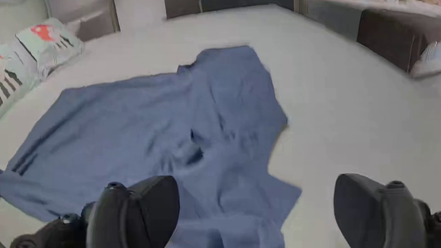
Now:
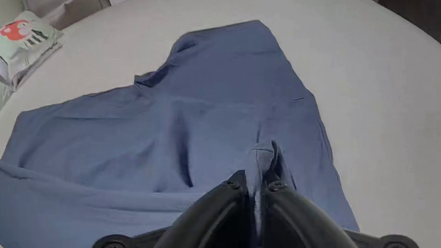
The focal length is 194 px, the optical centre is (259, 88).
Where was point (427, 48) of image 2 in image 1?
[356, 54]
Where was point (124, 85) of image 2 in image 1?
[168, 70]
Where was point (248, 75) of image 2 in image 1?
[240, 64]
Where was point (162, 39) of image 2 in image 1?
[188, 51]
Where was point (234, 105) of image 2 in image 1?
[233, 73]
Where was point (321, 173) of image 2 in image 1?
[269, 92]
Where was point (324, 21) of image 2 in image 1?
[289, 44]
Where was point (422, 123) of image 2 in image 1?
[330, 82]
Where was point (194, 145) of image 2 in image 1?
[214, 84]
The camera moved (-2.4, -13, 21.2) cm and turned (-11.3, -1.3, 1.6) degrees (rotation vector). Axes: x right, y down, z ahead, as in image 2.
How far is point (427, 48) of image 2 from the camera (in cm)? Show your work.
Same point in image 1: (356, 54)
Lens distortion: too large to triangulate
Depth by eye ≈ 27.1 cm
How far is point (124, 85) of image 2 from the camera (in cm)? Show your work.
Same point in image 1: (168, 70)
Lens distortion: too large to triangulate
Depth by eye ≈ 25.8 cm
